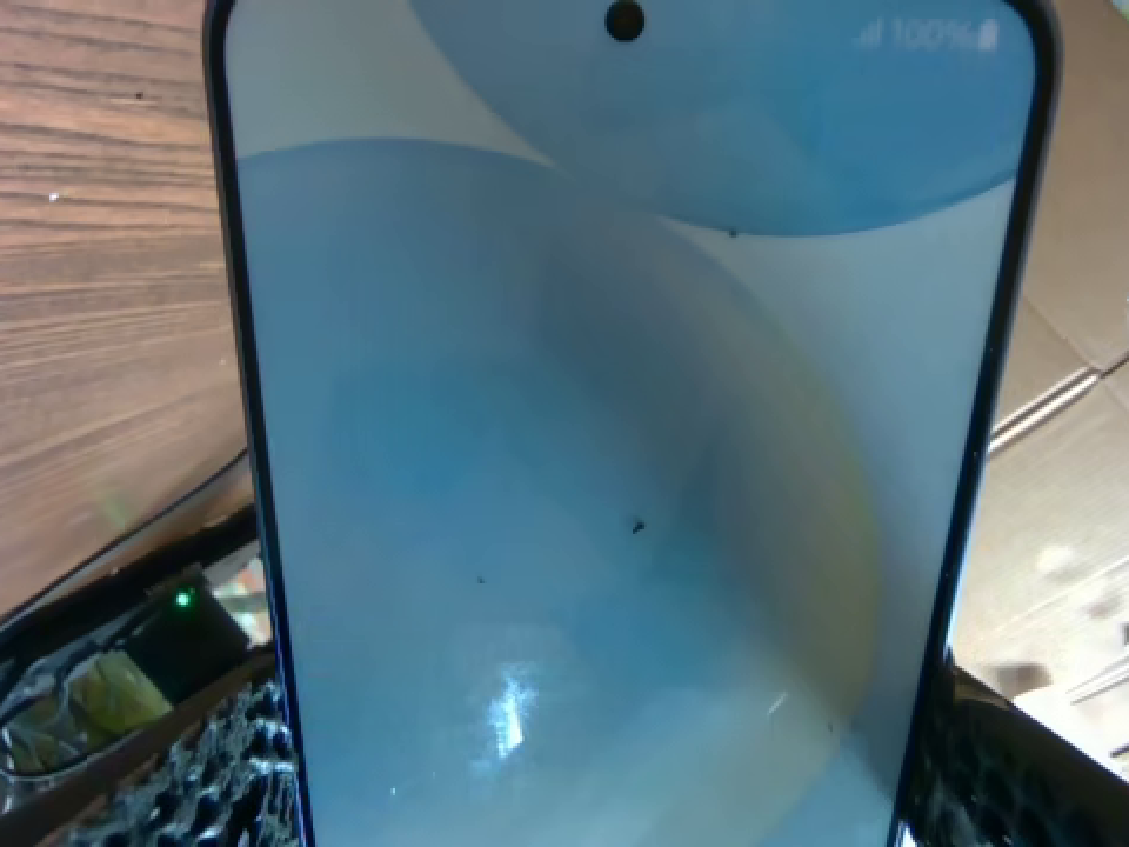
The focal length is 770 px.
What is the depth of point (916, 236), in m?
0.07
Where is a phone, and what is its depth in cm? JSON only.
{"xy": [626, 227], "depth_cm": 7.2}
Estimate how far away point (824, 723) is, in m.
0.09
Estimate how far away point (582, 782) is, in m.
0.09
